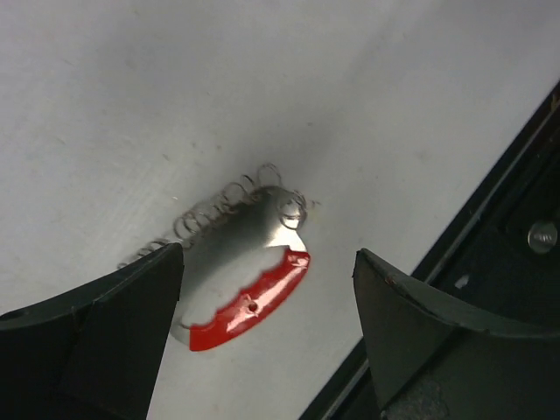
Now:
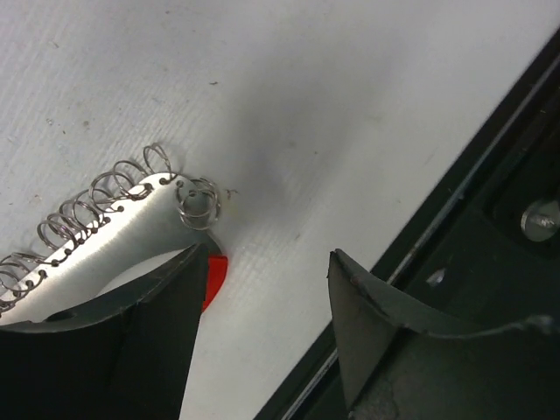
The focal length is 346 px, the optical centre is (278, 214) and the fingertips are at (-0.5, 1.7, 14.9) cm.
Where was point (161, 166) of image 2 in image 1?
[268, 180]
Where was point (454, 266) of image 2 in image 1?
[476, 272]
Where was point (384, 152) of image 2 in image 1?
[424, 180]
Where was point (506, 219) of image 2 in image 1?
[515, 234]
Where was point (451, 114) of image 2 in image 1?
[471, 153]
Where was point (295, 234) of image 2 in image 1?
[358, 238]
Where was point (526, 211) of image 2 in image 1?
[530, 229]
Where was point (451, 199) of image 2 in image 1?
[472, 219]
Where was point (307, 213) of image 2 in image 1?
[368, 222]
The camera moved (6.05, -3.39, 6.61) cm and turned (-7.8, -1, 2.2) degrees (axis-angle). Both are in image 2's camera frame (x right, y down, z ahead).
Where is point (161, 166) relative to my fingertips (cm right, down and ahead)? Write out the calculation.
Match in image 1: (268, 180)
Lens distortion: small
Without the rotation = (268, 180) rotated by (7.8, 1, -2.2) degrees = (272, 132)
Shift in x = 272 − 161 = 111 px
Pixels from centre = 272 − 278 = -6 px
Depth = (focal length × move right − pixels from centre × move ahead) ÷ shift = (346 × 6.05 − (-6) × 6.61) ÷ 111 = (2093.3 − (-39.66)) ÷ 111 = 2132.96 ÷ 111 = 19.2 cm
Right of the camera = (x − centre x) × depth ÷ focal length = (161 − 278) × 19.2 ÷ 346 = -6.5 cm
Down from the camera = (y − centre y) × depth ÷ focal length = (166 − 214) × 19.2 ÷ 346 = -2.7 cm
From the fingertips = (right, down, depth) − fingertips = (-6.5, -2.7, 19.2) − (-0.5, 1.7, 14.9) = (-6.0, -4.4, 4.3) cm
Between the fingers? no
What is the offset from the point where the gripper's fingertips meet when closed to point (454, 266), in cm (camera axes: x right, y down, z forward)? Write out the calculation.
Match in image 1: (476, 272)
Lens distortion: small
Without the rotation = (476, 272) rotated by (7.8, 1, -2.2) degrees = (483, 217)
Shift in y = 217 − 266 = -49 px
Pixels from centre = 217 − 214 = 3 px
Depth = (focal length × move down − pixels from centre × move ahead) ÷ shift = (346 × (-3.39) − 3 × 6.61) ÷ (-49) = (-1172.94 − 19.83) ÷ (-49) = -1192.77 ÷ (-49) = 24.3 cm
Right of the camera = (x − centre x) × depth ÷ focal length = (454 − 278) × 24.3 ÷ 346 = 12.4 cm
Down from the camera = (y − centre y) × depth ÷ focal length = (266 − 214) × 24.3 ÷ 346 = 3.7 cm
From the fingertips = (right, down, depth) − fingertips = (12.4, 3.7, 24.3) − (-0.5, 1.7, 14.9) = (12.9, 2.0, 9.4) cm
Between the fingers? no
